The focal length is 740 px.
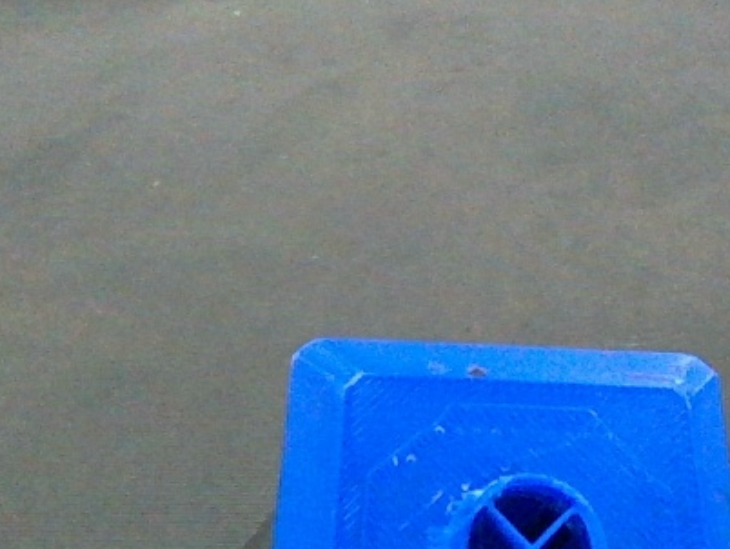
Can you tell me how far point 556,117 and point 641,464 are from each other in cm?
59.0

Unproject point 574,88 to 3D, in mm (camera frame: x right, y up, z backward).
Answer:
(187, 165, -660)

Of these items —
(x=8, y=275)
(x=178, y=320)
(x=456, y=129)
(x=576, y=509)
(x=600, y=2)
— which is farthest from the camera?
(x=600, y=2)

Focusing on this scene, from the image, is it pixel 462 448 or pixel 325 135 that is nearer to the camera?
pixel 462 448

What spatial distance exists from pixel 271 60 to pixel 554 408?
77.4 centimetres

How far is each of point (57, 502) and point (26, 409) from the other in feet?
0.248

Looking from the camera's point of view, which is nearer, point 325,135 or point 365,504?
point 365,504

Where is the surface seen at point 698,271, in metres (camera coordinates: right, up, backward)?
(0.200, 0.002, -0.430)

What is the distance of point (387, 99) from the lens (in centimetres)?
68.7

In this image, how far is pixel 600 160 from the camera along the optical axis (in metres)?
0.551

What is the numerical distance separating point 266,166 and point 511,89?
0.234 meters

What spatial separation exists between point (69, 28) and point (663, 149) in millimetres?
754

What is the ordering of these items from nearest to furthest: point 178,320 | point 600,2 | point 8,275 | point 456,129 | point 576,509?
1. point 576,509
2. point 178,320
3. point 8,275
4. point 456,129
5. point 600,2

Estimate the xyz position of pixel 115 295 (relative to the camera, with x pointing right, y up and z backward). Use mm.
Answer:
(-161, -15, -488)

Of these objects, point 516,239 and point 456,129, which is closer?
point 516,239

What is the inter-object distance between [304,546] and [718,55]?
739 mm

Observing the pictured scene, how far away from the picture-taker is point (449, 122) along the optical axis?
63.4cm

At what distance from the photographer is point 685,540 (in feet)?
0.205

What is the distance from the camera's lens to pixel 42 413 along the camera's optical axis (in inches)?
15.97

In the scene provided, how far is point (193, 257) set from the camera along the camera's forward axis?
1.684ft

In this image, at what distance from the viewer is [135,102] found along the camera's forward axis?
75.2 centimetres

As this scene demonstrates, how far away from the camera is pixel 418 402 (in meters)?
0.069

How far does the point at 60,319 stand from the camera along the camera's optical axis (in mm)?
475
